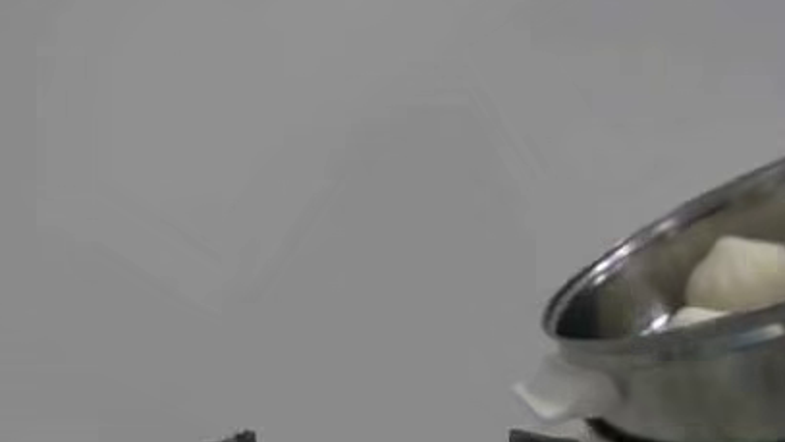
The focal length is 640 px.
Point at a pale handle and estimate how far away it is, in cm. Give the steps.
Pixel: (569, 392)
Edge pixels: (542, 418), (590, 370)
Apparent size = sqrt((590 - 542)**2 + (418 - 370)**2) = 68 px
Actual size ~ 4.0 cm
Depth = focal length * actual size / apparent size = 640 * 4.0 / 68 = 37.6 cm
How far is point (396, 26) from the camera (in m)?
0.668
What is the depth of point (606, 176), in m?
0.677
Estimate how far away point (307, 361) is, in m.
0.710
